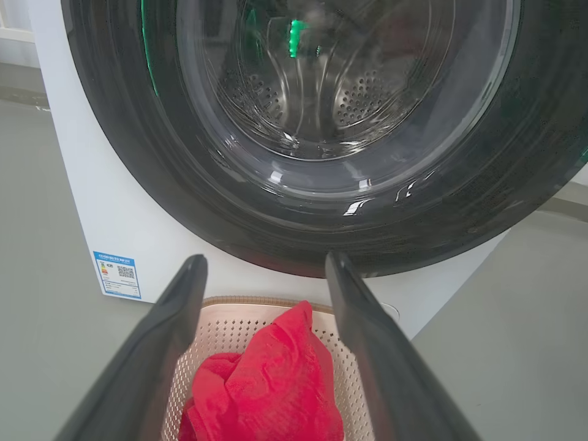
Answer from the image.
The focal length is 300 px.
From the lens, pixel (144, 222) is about 16.0 in away.
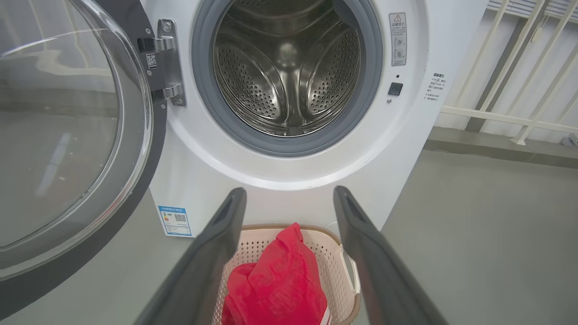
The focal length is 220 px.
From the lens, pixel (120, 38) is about 9.4 in away.
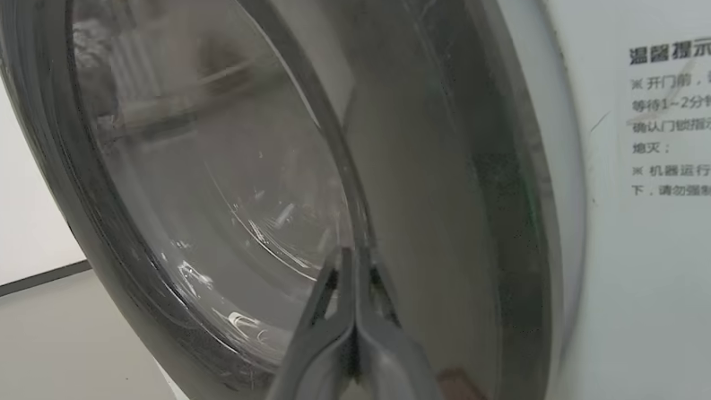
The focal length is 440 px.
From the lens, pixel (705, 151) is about 4.7 in away.
